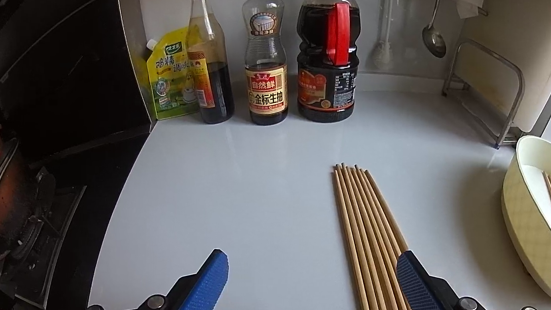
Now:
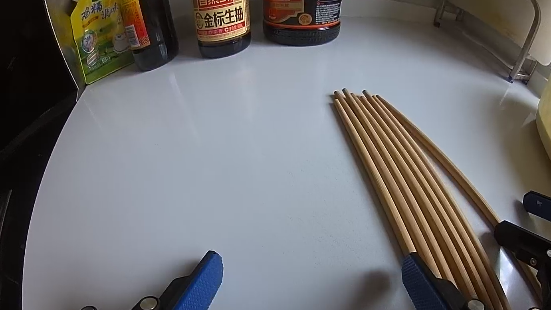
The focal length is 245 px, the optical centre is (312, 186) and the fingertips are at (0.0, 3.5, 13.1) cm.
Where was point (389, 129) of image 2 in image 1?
[365, 197]
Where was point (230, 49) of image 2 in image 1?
[273, 120]
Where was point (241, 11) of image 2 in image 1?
[281, 94]
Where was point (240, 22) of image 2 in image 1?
[280, 102]
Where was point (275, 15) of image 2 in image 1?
[305, 98]
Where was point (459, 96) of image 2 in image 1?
[440, 169]
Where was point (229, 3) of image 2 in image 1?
[273, 89]
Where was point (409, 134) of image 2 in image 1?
[379, 203]
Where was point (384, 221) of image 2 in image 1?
[349, 268]
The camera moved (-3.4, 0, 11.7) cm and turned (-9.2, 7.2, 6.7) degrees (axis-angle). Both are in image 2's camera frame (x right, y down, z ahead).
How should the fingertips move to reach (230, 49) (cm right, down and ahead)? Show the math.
Same point in image 1: (273, 120)
Lens distortion: too large to triangulate
Depth by eye ≈ 23.8 cm
Right of the camera ≈ -9.4 cm
Down from the camera ≈ -15.8 cm
From the fingertips = (right, down, depth) − fingertips = (-9.4, -15.8, 23.8) − (0.0, 3.5, 13.1) = (-9.4, -19.3, 10.7) cm
Between the fingers? no
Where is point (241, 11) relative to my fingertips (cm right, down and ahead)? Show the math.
Same point in image 1: (281, 94)
Lens distortion: too large to triangulate
Depth by eye ≈ 20.9 cm
Right of the camera ≈ -7.8 cm
Down from the camera ≈ -19.2 cm
From the fingertips = (right, down, depth) − fingertips = (-7.8, -19.2, 20.9) − (0.0, 3.5, 13.1) = (-7.8, -22.7, 7.8) cm
Between the fingers? no
